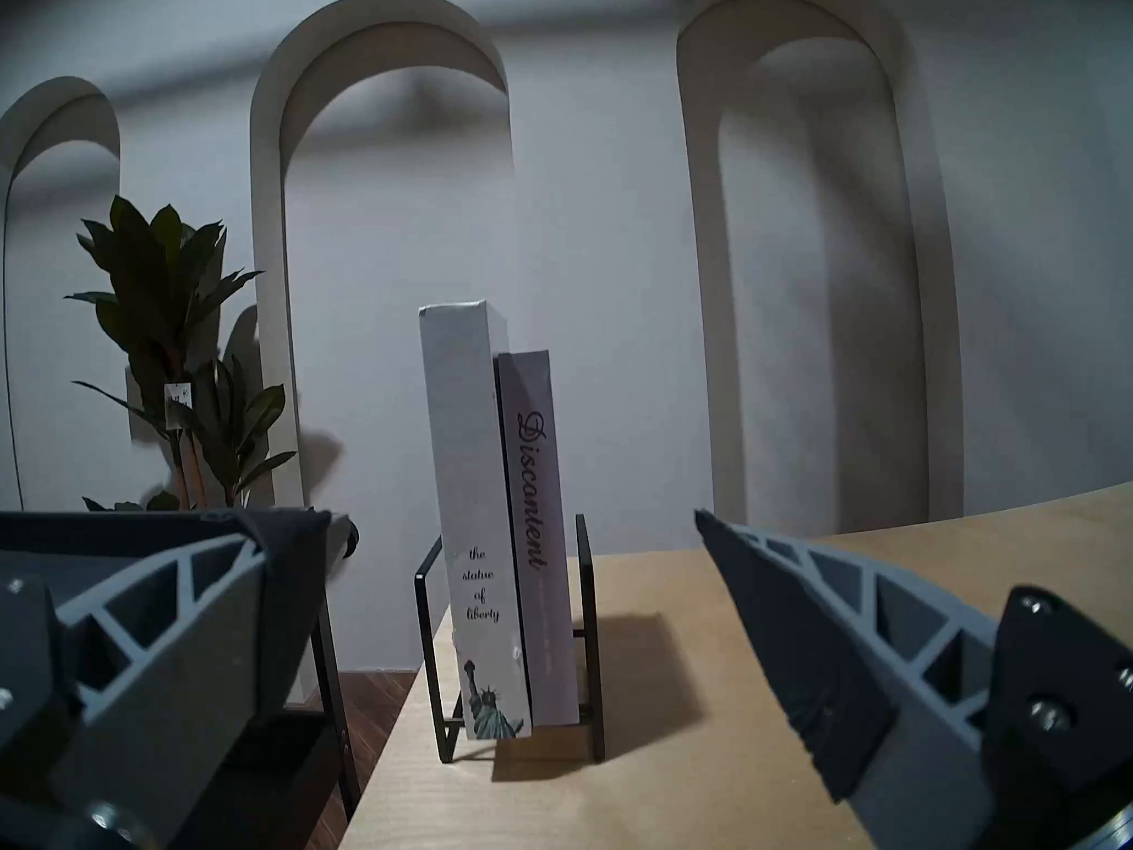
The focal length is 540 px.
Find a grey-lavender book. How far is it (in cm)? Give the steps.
Position in the image: (524, 372)
Endpoints: (521, 352), (555, 724)
Size in the image = sqrt((555 - 521)^2 + (724 - 352)^2) = 374 px
Real size: about 23.7 cm
Distance = focal length * real size / size in the image = 540 * 23.7 / 374 = 34.2 cm
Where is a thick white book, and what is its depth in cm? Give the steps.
Position in the image: (461, 334)
Endpoints: (461, 303), (492, 738)
Size in the image = sqrt((492 - 461)^2 + (738 - 303)^2) = 436 px
Real size: about 26.7 cm
Distance = focal length * real size / size in the image = 540 * 26.7 / 436 = 33.1 cm
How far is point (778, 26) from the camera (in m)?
1.626
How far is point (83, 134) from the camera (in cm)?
173.8
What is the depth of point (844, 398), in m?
1.643
